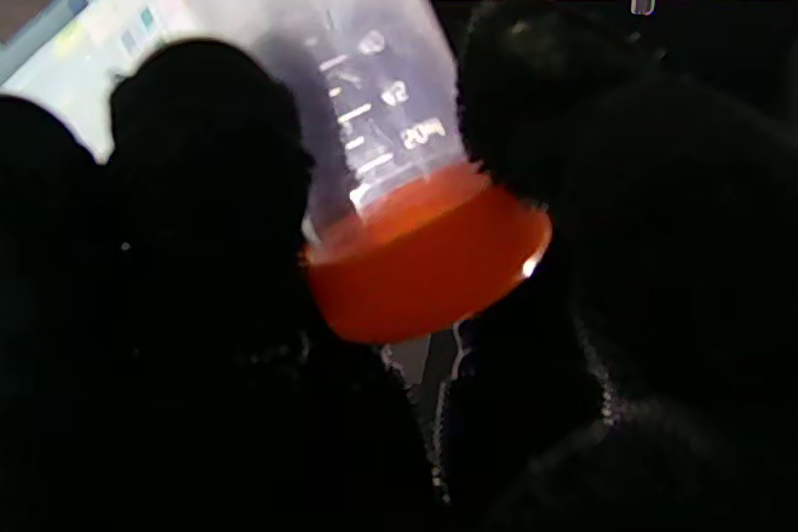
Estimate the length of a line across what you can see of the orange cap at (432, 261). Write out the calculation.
Actual span ≈ 2.2 cm
Opposite edges: (396, 188), (462, 320)
Apparent span = √((462 − 396)² + (320 − 188)²) = 148 px
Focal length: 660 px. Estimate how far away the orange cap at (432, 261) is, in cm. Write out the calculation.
Depth = focal length × actual span / apparent span = 660 × 2.2 / 148 = 9.8 cm
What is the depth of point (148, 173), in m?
0.081
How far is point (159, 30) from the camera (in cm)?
126.3
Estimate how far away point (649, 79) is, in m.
0.075
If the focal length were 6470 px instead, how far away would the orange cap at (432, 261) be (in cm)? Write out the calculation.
Depth = focal length × actual span / apparent span = 6470 × 2.2 / 148 = 96.2 cm
